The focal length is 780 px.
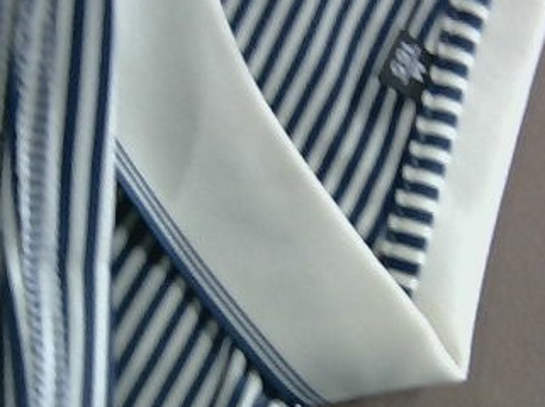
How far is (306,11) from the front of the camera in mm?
205

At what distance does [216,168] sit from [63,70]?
1.65 inches

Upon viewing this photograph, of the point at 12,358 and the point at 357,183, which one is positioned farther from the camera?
the point at 357,183

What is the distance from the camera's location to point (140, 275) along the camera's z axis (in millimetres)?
188

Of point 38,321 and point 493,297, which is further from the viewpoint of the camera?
point 493,297

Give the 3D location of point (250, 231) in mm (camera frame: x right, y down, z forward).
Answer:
(-5, 7, 192)

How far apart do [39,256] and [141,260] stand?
2.5 centimetres

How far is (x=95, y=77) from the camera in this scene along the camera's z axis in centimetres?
18.1

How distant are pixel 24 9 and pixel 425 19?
10.1 cm

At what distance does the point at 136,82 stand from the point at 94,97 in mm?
13

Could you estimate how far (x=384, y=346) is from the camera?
0.193 m

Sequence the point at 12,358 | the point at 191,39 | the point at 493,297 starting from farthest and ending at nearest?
the point at 493,297 > the point at 191,39 > the point at 12,358

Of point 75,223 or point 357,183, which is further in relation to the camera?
point 357,183

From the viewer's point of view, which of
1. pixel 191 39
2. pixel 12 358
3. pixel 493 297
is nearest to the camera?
pixel 12 358

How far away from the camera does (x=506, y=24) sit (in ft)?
0.710

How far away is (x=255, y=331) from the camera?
19.0 cm

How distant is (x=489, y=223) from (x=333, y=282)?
0.049m

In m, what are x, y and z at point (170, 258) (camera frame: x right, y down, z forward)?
(-0.025, 0.013, 0.189)

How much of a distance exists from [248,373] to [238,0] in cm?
9.4

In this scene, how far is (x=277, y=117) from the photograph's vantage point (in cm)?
20.0

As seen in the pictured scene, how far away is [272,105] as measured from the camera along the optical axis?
0.656 ft

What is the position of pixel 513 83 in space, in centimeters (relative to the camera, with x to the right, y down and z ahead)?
(6.5, -3.2, 21.6)

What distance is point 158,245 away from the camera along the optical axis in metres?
0.190
